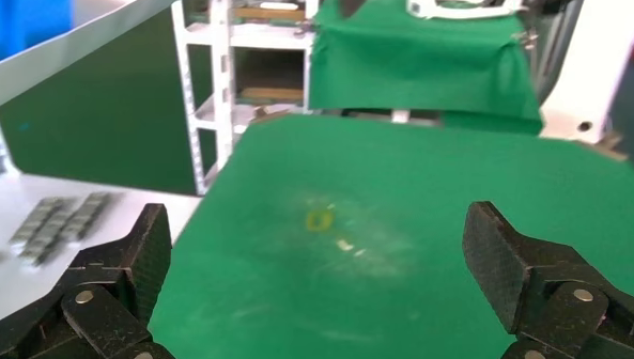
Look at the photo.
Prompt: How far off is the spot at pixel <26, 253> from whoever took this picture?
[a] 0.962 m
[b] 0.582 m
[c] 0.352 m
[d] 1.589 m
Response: b

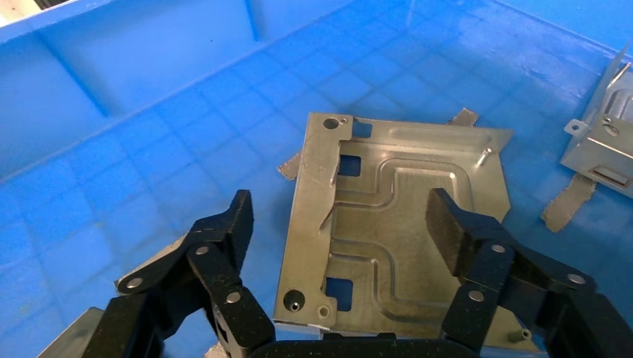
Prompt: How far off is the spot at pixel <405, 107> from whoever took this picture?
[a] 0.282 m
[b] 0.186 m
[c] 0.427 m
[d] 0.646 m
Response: a

